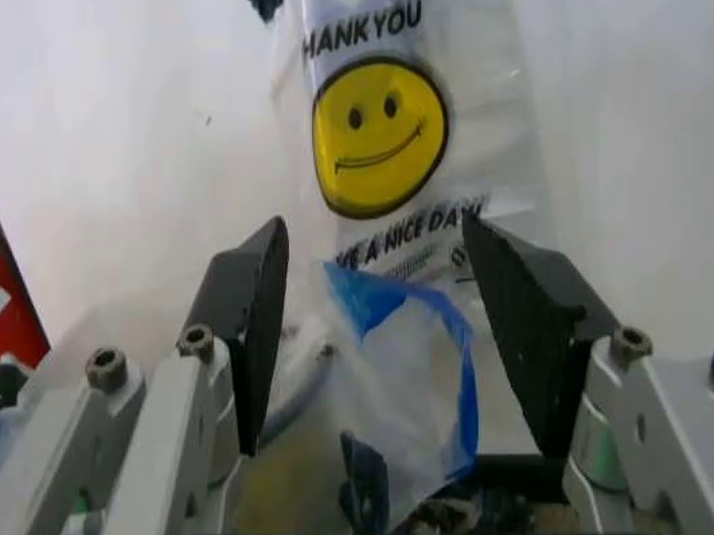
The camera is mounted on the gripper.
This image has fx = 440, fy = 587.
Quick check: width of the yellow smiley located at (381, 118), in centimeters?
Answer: Approximately 14 centimeters.
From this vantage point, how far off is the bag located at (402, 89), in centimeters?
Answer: Approximately 44 centimeters.
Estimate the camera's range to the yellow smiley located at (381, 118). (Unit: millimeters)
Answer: Approximately 434 millimeters.
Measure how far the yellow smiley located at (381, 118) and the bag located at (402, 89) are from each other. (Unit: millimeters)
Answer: Approximately 33 millimeters.
